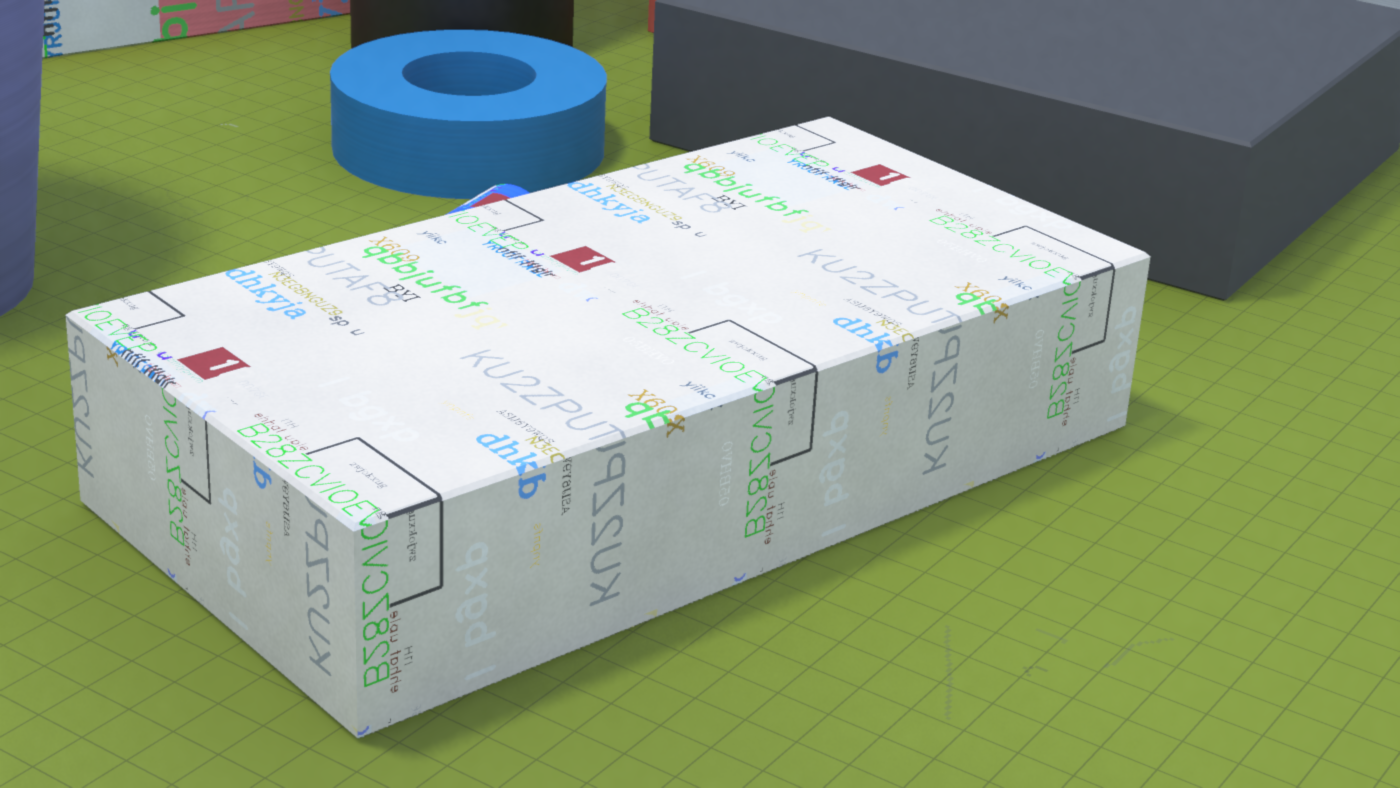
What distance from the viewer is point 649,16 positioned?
0.648 metres

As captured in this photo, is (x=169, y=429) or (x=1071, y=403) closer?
(x=169, y=429)

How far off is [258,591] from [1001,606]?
4.80 inches

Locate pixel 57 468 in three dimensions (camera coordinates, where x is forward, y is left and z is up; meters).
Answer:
(0.413, 0.114, -0.013)

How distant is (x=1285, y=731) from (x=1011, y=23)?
0.240 m

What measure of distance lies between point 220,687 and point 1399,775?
0.587 ft

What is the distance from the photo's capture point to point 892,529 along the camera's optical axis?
0.409 m

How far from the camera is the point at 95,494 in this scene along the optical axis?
0.396m

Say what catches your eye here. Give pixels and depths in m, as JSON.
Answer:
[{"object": "box", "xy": [589, 403], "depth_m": 0.365}]

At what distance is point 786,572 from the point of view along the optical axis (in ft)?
1.292

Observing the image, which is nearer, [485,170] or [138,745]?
[138,745]

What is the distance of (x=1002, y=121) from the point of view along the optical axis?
0.517 m

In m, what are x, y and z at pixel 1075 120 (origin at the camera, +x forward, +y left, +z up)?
(0.507, -0.082, 0.060)

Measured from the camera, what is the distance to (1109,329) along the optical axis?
1.415 ft

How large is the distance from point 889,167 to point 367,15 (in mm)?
199

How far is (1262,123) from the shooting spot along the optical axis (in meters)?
0.499

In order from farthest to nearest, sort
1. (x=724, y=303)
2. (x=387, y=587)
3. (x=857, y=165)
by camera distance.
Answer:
(x=857, y=165) → (x=724, y=303) → (x=387, y=587)

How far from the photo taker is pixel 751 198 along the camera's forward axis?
445mm
